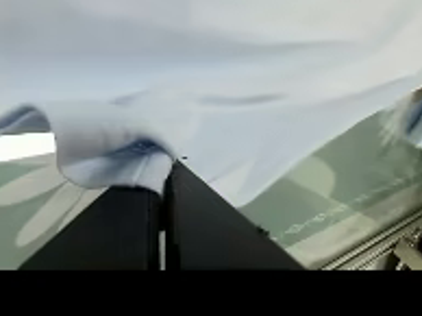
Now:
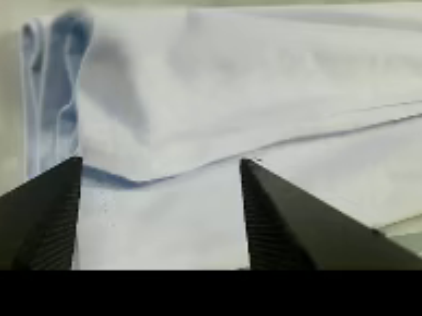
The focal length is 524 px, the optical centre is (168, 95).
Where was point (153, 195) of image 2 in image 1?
out of view
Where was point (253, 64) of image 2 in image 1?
out of view
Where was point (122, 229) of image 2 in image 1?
out of view
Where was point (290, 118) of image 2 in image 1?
out of view
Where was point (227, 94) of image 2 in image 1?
out of view
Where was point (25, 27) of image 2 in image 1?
out of view
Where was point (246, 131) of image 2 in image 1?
out of view
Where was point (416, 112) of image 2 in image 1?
out of view
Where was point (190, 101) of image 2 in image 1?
out of view
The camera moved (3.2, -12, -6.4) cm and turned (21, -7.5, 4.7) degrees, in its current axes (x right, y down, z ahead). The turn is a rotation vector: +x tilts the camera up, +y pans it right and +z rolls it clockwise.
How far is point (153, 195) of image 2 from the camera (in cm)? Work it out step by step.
In image 1: out of view, so can't triangulate
Depth ≈ 24.0 cm
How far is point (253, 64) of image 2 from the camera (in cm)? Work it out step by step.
In image 1: out of view, so can't triangulate
Depth ≈ 26.2 cm
